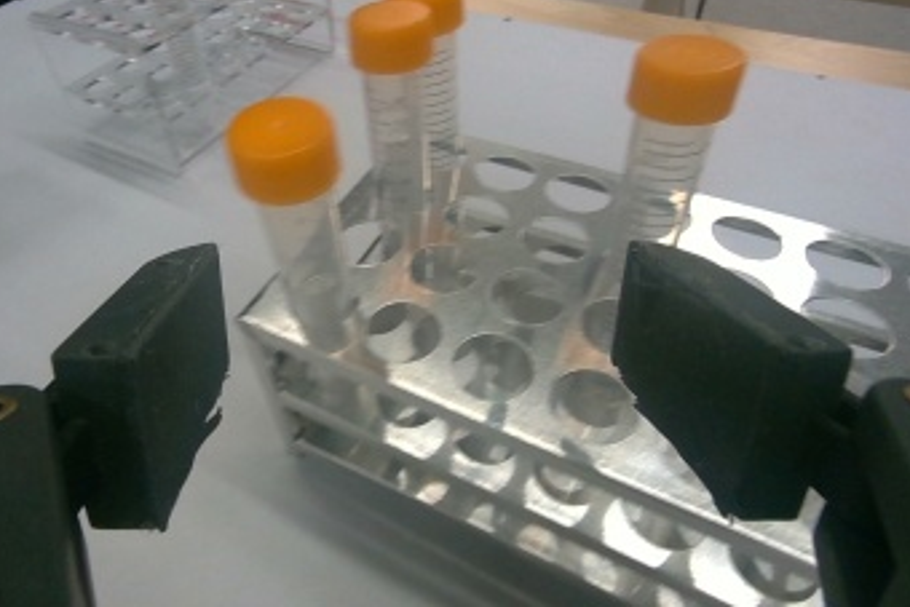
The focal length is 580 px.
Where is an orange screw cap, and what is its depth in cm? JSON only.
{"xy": [389, 25], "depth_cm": 13.6}
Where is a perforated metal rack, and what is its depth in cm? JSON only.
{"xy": [469, 407], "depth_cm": 12.7}
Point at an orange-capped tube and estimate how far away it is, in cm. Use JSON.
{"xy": [279, 132], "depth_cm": 10.6}
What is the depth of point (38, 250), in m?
0.280
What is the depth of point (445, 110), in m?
0.175
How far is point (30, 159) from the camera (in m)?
0.333
